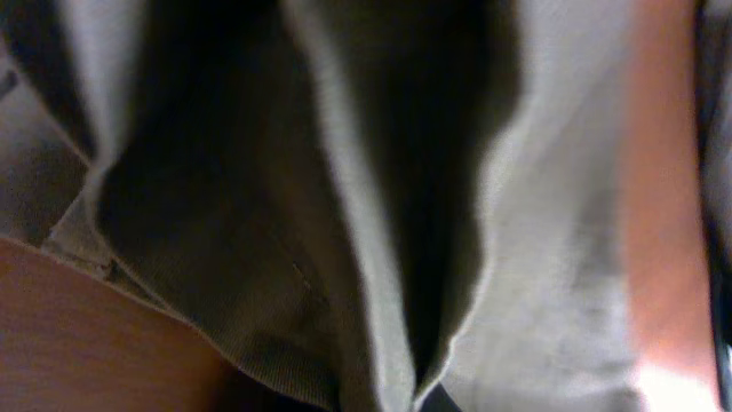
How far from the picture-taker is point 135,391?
3.85 inches

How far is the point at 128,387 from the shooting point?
0.317ft

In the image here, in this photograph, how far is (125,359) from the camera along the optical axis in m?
0.096

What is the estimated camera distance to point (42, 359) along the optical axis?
0.284 feet
